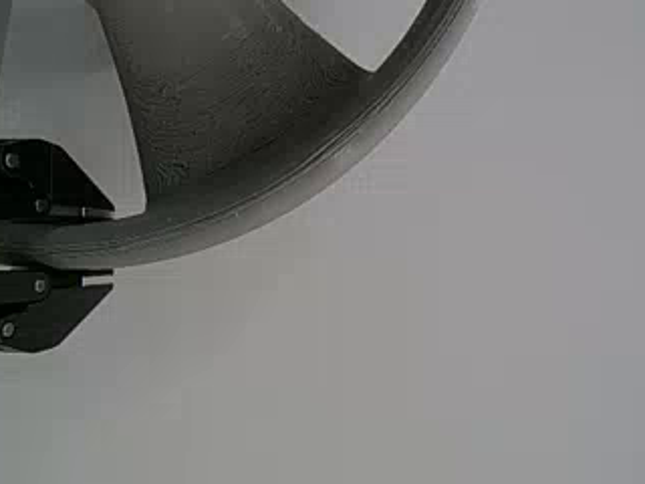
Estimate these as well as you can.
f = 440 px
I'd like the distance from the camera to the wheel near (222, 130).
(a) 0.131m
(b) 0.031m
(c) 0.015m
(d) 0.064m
(a)
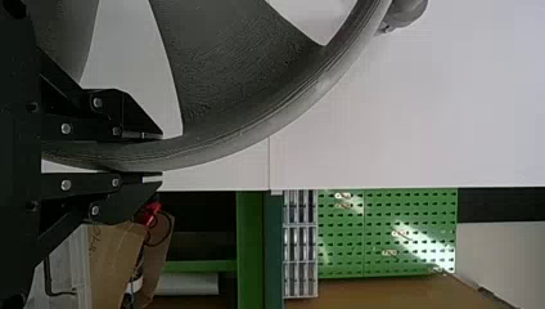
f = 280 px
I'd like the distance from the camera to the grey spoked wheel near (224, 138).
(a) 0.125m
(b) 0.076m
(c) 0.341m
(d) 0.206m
(a)
